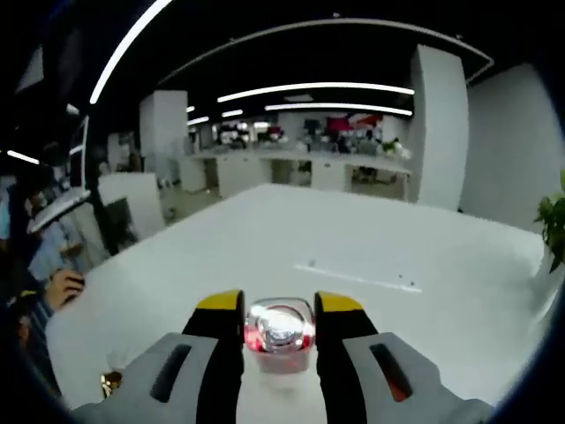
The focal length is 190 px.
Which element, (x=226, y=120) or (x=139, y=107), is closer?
(x=139, y=107)

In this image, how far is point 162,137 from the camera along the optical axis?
11.361 feet

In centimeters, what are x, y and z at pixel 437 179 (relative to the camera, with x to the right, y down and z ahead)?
(200.3, -40.2, 175.6)

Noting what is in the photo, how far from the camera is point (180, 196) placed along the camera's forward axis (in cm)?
327.6

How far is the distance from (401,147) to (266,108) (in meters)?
3.72

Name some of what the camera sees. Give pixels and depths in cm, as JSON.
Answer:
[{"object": "red cap", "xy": [280, 331], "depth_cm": 7.5}]

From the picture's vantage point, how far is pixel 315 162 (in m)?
2.17

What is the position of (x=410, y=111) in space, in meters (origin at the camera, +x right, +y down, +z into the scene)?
(3.232, -2.489, 3.376)

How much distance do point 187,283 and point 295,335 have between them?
1.065 ft

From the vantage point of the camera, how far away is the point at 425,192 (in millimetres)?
1889

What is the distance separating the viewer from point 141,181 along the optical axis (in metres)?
1.51

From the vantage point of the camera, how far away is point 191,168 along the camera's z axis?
3.33m

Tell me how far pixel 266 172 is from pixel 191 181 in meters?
1.71

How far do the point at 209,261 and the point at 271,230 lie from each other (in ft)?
0.67

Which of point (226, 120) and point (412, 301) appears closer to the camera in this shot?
point (412, 301)

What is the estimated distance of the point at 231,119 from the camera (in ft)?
15.75

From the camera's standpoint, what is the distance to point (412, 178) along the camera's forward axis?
7.245ft

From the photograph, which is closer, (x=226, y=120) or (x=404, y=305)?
(x=404, y=305)
